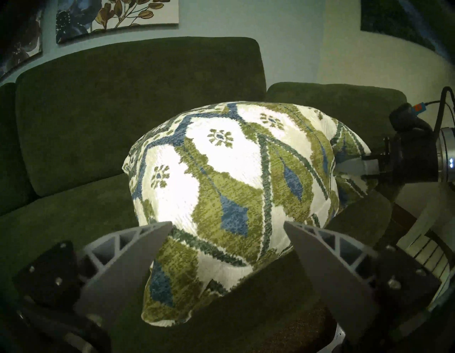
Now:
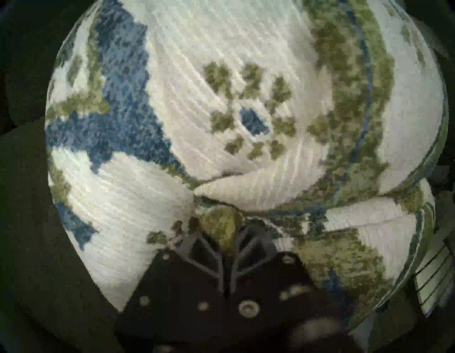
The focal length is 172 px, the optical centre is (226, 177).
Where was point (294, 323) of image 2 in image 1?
on the gripper
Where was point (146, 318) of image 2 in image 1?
on the gripper
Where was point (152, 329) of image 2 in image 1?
on the gripper
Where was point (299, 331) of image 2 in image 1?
on the gripper
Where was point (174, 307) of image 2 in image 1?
on the gripper
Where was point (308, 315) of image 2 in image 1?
on the gripper
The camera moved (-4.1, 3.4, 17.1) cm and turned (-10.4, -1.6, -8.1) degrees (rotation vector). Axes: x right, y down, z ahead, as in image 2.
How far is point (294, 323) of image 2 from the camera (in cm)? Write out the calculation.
In image 1: it moves with the camera, so can't triangulate
Estimated depth ~ 4.6 cm
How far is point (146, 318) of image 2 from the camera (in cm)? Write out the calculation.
In image 1: it moves with the camera, so can't triangulate
Estimated depth ~ 4.8 cm
